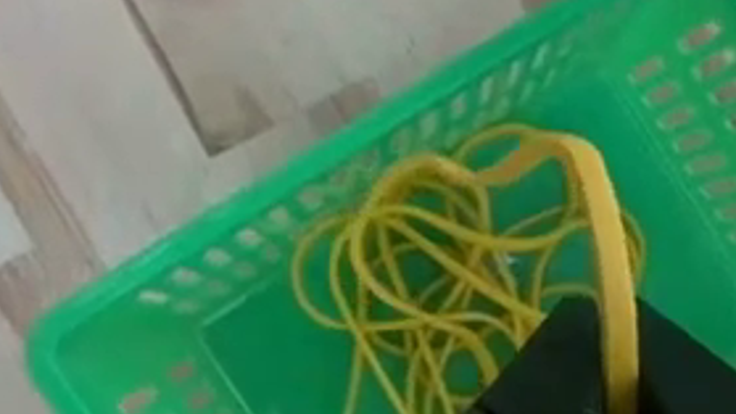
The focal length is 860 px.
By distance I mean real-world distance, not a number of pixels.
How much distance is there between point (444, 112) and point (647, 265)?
0.076 m

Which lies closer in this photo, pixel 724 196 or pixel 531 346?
pixel 531 346

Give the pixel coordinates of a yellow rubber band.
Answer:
(615, 267)

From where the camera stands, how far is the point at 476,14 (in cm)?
23.0

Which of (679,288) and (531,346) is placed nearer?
(531,346)

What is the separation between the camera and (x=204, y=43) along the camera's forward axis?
229 mm

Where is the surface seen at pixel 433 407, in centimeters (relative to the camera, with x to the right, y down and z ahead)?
(1.6, 4.8, 20.9)

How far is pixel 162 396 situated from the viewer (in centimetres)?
18.5

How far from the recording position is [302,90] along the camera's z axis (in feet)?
0.751

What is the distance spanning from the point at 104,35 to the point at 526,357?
6.84 inches

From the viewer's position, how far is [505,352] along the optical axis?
208 mm

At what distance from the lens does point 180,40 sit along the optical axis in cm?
22.9

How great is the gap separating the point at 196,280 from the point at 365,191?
0.043 m

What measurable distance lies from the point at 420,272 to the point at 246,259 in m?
0.043

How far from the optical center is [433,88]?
0.166 m

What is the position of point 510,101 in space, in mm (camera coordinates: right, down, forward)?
(35, -25, 206)

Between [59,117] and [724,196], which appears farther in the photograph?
[59,117]

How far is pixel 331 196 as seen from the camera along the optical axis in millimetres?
186
